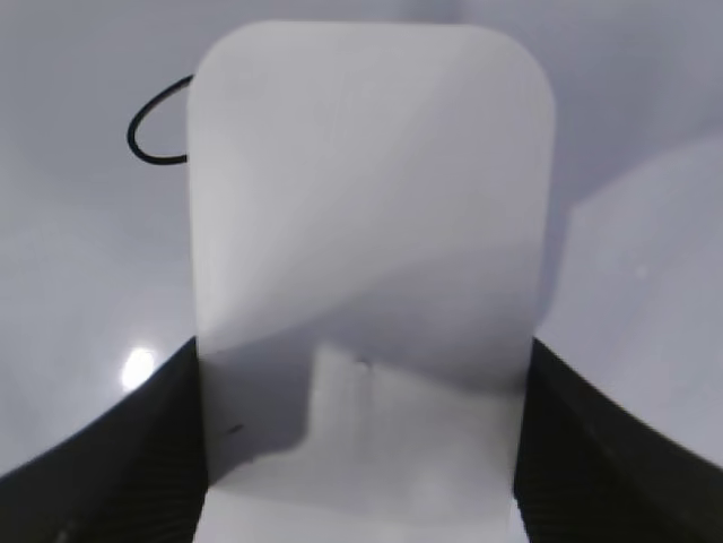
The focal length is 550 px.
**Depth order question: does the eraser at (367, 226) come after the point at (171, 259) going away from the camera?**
No

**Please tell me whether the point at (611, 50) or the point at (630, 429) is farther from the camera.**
The point at (611, 50)

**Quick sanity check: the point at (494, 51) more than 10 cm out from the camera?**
No

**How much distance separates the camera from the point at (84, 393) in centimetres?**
19.3 cm

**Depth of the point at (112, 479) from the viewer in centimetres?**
6.9 cm

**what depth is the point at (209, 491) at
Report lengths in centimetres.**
10.8 cm

